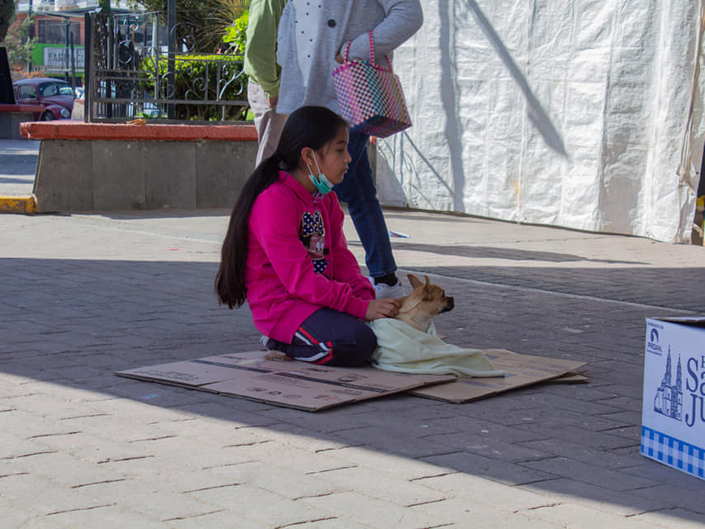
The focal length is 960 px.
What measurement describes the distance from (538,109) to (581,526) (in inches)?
312

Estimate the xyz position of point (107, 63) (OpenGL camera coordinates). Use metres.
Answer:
(-2.79, 2.30, -10.95)

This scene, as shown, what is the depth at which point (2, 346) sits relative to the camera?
168 inches

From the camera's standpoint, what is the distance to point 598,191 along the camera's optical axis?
937 cm

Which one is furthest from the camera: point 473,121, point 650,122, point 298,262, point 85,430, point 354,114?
point 473,121

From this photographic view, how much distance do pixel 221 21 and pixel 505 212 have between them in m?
7.54

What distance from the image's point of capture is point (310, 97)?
549 cm

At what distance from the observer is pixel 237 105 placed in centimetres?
1196

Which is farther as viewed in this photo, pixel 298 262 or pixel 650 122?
pixel 650 122

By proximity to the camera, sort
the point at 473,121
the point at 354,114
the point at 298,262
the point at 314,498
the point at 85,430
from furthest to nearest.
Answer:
the point at 473,121 → the point at 354,114 → the point at 298,262 → the point at 85,430 → the point at 314,498

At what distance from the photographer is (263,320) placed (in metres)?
4.10

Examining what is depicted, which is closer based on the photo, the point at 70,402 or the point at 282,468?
the point at 282,468

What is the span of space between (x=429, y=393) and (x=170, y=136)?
24.2 feet

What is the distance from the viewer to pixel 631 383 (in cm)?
400

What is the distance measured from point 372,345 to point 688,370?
147cm

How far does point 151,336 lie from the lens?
4.66m

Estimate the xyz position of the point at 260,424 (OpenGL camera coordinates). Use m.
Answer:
(-0.31, -0.54, -3.23)

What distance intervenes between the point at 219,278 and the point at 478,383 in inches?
46.9

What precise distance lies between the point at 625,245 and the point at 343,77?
4.54 m

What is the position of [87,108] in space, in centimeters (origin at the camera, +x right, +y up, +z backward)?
(-298, 175, -1077)

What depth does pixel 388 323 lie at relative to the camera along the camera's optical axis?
400 cm

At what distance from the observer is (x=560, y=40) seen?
961 centimetres

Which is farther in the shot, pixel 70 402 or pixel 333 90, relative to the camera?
pixel 333 90
